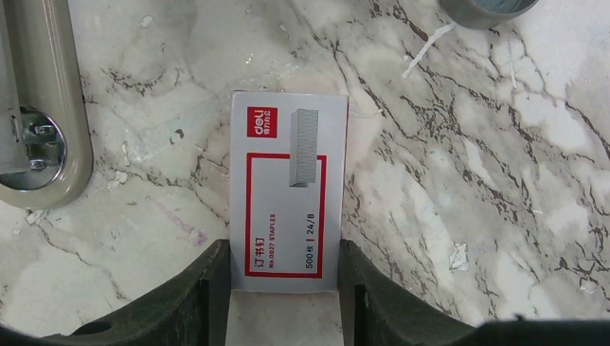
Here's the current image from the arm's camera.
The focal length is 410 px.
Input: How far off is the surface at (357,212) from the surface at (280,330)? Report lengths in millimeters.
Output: 55
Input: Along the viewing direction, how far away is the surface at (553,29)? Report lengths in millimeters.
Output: 153
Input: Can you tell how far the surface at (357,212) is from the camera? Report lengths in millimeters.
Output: 154
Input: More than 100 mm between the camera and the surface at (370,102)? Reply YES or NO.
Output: YES
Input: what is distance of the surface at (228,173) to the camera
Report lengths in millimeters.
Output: 150
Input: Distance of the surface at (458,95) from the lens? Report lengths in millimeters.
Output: 153
